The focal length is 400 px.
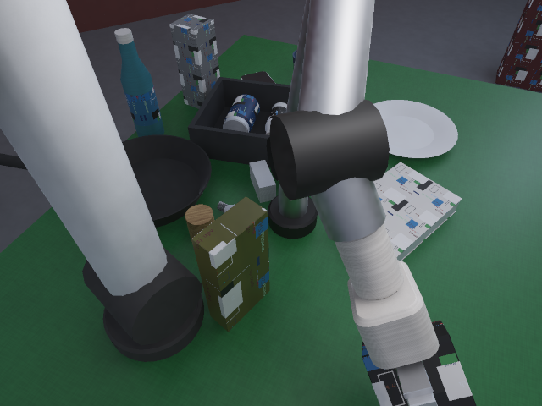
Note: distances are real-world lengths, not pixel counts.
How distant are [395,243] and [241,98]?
1.530ft

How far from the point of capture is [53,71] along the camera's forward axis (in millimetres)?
276

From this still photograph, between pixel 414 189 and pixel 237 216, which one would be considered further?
pixel 414 189

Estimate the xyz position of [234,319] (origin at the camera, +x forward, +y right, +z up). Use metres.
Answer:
(0.578, -0.053, -0.167)

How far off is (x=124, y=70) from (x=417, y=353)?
719 mm

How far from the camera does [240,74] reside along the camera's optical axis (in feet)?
3.569

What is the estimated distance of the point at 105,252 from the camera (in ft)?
1.356

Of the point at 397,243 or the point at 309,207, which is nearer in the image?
the point at 397,243

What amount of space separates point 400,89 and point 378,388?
0.820m

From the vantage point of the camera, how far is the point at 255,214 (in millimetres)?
489

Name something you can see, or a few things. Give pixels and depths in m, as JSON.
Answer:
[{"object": "bottle", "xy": [138, 87], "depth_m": 0.798}, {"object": "block", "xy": [262, 181], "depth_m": 0.743}, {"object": "jar", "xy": [242, 113], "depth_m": 0.855}, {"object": "box", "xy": [235, 261], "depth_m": 0.493}]

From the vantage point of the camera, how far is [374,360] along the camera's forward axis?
340mm

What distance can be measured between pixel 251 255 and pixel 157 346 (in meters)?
0.177

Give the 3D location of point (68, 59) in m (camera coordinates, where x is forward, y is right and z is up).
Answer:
(0.282, -0.142, 0.101)

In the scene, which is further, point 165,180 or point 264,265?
point 165,180

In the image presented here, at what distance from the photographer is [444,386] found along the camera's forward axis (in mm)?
387

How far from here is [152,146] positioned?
32.97 inches

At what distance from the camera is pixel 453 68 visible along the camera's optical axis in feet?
8.025
